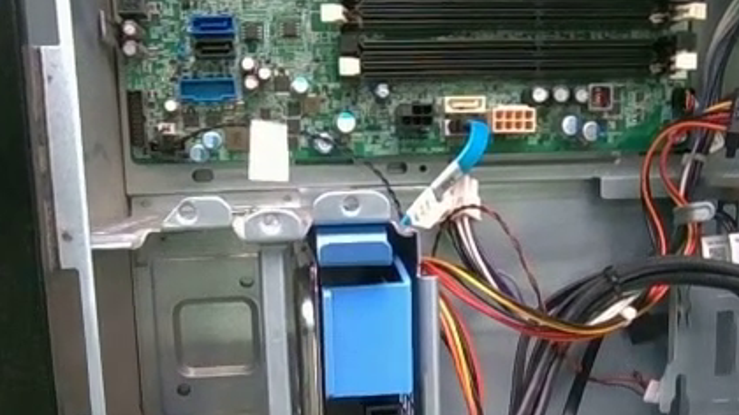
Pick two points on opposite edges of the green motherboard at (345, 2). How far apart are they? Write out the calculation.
Physical size ≈ 23.1 cm
Endpoints: (117, 2), (671, 2)
Size in pixels = 671 - 117 = 554 px
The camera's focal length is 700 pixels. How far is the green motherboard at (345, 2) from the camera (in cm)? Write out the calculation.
Distance from the camera = focal length * physical size / size in pixels = 700 * 23.1 / 554 = 29.2 cm
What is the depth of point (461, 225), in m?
0.303
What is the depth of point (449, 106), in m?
0.295
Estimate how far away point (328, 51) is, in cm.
29.0
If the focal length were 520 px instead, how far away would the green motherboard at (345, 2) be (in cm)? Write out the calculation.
Distance from the camera = focal length * physical size / size in pixels = 520 * 23.1 / 554 = 21.7 cm
